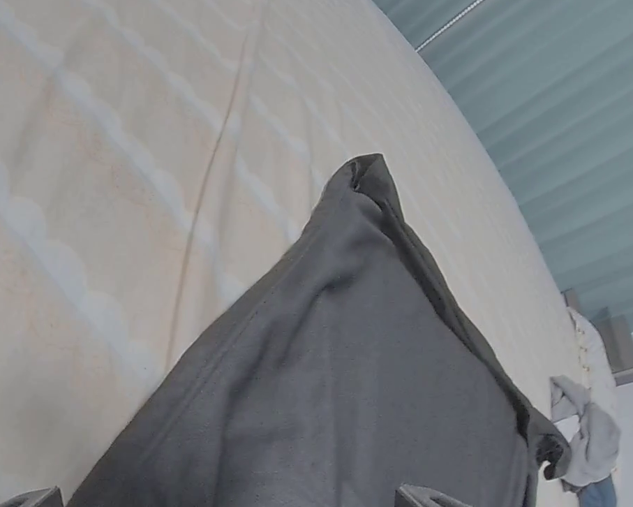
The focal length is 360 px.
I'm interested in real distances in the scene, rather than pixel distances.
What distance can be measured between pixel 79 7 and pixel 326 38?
0.38 metres

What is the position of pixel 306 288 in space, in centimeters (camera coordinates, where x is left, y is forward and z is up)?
(0.5, 21.3, -2.0)

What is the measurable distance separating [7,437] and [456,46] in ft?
5.60

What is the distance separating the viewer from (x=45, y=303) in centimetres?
11.5

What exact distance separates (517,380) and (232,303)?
50.1 centimetres

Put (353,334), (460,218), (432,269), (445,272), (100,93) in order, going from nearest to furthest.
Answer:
(100,93), (353,334), (432,269), (445,272), (460,218)

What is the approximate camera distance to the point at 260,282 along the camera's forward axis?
200 millimetres

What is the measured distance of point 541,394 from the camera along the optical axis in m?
0.62

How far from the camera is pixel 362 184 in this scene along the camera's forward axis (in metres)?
0.33

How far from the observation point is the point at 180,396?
135 mm

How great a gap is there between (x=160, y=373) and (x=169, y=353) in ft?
0.03

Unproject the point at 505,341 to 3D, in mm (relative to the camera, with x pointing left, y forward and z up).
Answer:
(-287, 518, -119)

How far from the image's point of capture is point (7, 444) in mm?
84

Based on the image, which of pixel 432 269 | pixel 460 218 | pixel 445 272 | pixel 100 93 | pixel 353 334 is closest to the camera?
pixel 100 93

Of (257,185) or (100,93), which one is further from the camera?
(257,185)

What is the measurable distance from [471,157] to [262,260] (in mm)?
855

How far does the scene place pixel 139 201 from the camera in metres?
0.17

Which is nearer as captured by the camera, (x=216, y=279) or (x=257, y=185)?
(x=216, y=279)

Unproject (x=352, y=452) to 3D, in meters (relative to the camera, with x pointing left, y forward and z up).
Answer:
(-0.026, 0.196, -0.115)

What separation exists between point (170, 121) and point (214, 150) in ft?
0.11

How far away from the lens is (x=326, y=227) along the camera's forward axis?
261 mm

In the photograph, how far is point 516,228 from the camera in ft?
3.42

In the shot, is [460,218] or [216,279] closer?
[216,279]
